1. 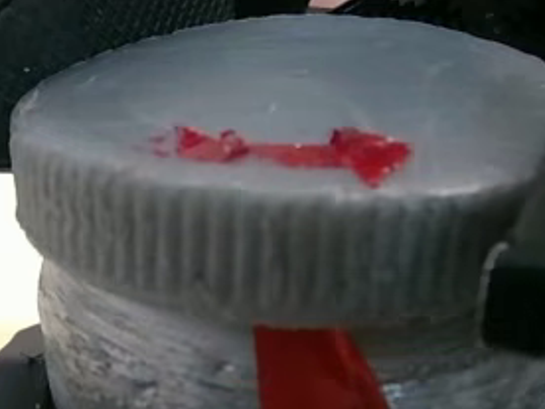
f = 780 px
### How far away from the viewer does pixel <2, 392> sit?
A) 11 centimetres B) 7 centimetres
B

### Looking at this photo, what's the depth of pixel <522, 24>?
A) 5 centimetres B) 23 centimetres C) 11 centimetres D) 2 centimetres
C

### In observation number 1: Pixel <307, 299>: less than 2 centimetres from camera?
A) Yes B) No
B

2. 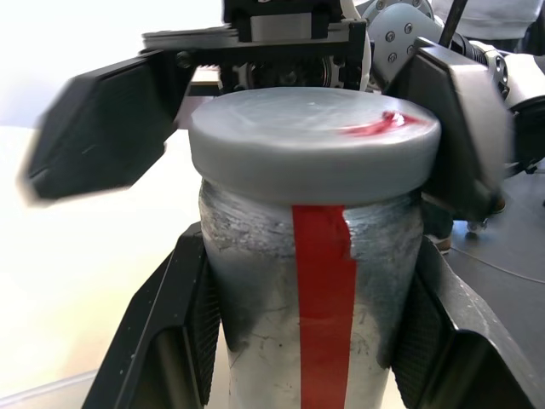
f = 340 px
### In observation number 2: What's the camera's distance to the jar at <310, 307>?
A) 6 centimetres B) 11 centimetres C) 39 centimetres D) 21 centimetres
A

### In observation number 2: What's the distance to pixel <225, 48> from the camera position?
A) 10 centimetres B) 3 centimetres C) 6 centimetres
A

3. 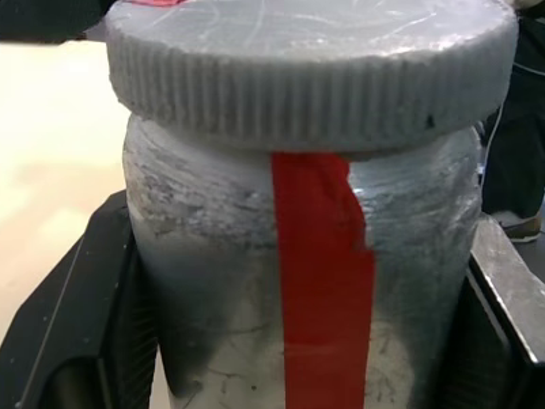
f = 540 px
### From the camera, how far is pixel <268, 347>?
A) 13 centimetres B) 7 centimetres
B

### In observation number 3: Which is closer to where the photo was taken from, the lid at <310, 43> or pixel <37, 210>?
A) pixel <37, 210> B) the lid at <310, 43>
B

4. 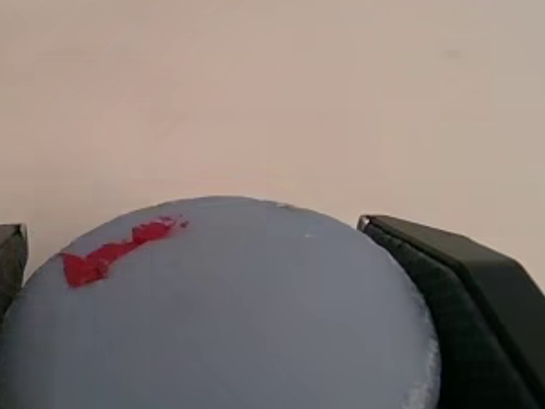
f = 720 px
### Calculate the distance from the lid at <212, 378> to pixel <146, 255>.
2 centimetres

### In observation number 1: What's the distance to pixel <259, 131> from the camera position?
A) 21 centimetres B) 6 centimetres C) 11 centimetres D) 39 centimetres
B

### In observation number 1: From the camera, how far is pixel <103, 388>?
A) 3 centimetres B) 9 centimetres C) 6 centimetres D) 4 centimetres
C

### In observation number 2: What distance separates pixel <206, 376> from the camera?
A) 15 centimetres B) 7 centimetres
B

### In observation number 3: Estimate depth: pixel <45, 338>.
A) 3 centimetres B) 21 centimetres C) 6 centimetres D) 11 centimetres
C

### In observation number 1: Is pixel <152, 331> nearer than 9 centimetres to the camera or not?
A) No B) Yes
B

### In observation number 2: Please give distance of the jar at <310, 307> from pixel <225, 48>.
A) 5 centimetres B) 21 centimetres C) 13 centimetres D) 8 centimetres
D

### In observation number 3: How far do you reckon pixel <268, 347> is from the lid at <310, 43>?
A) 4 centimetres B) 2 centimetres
A

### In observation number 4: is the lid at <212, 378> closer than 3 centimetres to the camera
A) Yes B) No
B

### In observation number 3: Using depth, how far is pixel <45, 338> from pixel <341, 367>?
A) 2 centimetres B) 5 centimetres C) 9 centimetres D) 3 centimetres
D

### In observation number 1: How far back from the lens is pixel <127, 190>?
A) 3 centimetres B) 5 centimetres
B

